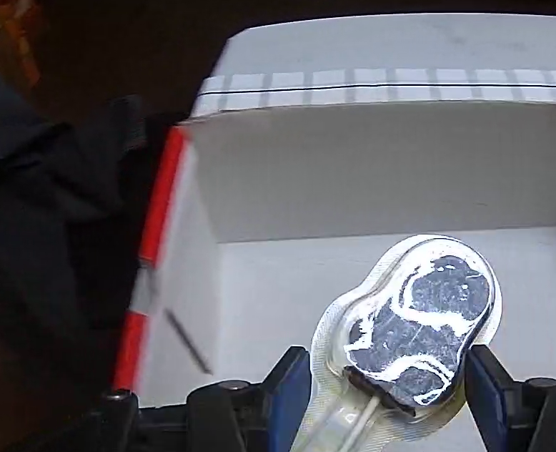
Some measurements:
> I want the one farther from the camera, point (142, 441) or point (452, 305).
Point (452, 305)
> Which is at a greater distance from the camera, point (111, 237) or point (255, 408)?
Point (111, 237)
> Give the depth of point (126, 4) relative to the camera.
Around 2213 millimeters
